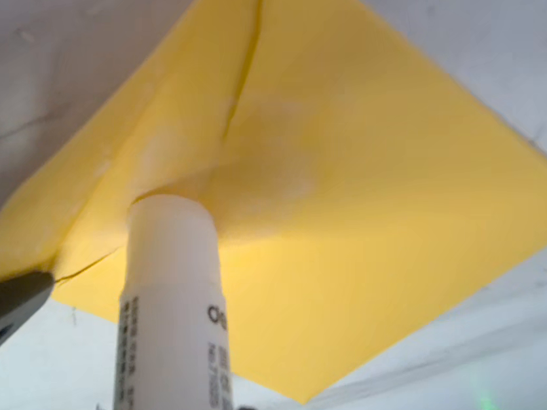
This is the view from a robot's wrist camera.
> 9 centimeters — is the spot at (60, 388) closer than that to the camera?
no
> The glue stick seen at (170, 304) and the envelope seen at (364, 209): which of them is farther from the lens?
the envelope
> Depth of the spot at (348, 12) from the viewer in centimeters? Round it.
9 centimeters
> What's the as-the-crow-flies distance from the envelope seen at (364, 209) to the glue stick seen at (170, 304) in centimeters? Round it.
6 centimeters
